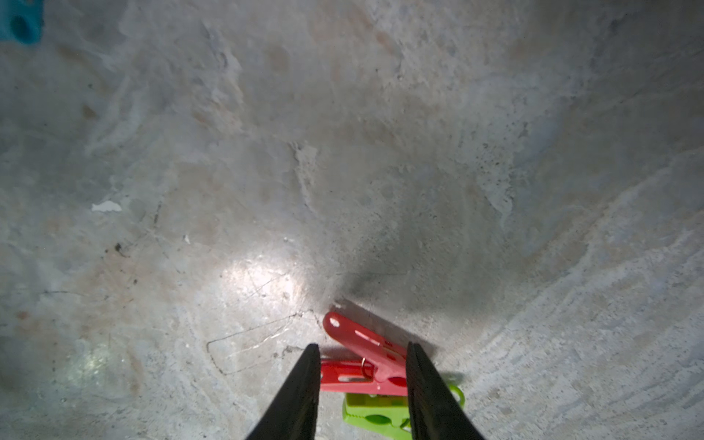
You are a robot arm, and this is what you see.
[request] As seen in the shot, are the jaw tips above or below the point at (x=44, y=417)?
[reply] Above.
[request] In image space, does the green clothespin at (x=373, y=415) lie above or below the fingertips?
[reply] Below.
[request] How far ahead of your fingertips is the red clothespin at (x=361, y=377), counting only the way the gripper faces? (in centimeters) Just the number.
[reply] 0.7
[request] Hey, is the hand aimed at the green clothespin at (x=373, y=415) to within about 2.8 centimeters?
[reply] No.
